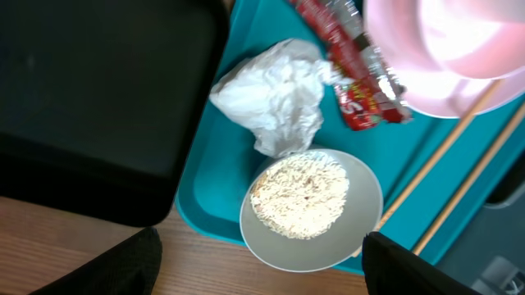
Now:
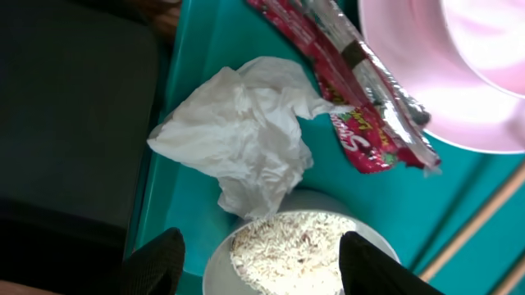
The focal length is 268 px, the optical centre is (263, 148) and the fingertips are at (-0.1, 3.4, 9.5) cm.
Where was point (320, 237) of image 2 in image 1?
[320, 180]
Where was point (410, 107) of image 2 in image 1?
[394, 80]
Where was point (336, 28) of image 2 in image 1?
[352, 21]
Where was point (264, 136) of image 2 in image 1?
[299, 95]
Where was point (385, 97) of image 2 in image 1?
[381, 71]
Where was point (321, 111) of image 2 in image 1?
[334, 81]
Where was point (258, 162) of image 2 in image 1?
[294, 113]
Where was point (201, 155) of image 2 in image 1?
[249, 108]
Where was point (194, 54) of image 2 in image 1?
[240, 33]
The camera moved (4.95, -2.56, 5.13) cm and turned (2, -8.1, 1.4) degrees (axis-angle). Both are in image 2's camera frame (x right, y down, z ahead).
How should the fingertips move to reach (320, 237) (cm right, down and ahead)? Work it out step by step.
Match in image 1: (320, 180)
Lens distortion: small
With the camera's turn undone = (320, 180) rotated by (-2, 8.1, -1.4) degrees = (362, 189)
Disparity in y = 189 - 237 = -48 px
Pixels from centre = 189 - 148 = 41 px
Depth = (focal length * move down - pixels from centre * move ahead) / disparity = (268 * (-2.56) - 41 * 5.13) / (-48) = (-686.08 - 210.33) / (-48) = -896.41 / (-48) = 18.7 cm
Right of the camera = (x - centre x) * depth / focal length = (320 - 263) * 18.7 / 268 = 4.0 cm
Down from the camera = (y - centre y) * depth / focal length = (237 - 148) * 18.7 / 268 = 6.2 cm
Offset = (right, down, depth) - fingertips = (4.0, 6.2, 18.7) - (-0.1, 3.4, 9.5) = (4.1, 2.8, 9.2) cm
If I closed now, would that point be between the fingertips? no
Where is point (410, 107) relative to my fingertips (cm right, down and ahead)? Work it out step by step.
Match in image 1: (394, 80)
Lens distortion: small
With the camera's turn undone = (394, 80) rotated by (-2, 8.1, -1.4) degrees = (442, 81)
Disparity in x = 442 - 410 = 32 px
Pixels from centre = 442 - 263 = 179 px
Depth = (focal length * move right - pixels from centre * move ahead) / disparity = (268 * 4.95 - 179 * 5.13) / 32 = (1326.6 - 918.27) / 32 = 408.33 / 32 = 12.8 cm
Right of the camera = (x - centre x) * depth / focal length = (410 - 263) * 12.8 / 268 = 7.0 cm
Down from the camera = (y - centre y) * depth / focal length = (107 - 148) * 12.8 / 268 = -2.0 cm
Offset = (right, down, depth) - fingertips = (7.0, -2.0, 12.8) - (-0.1, 3.4, 9.5) = (7.1, -5.4, 3.3) cm
If I closed now, would that point be between the fingertips? no
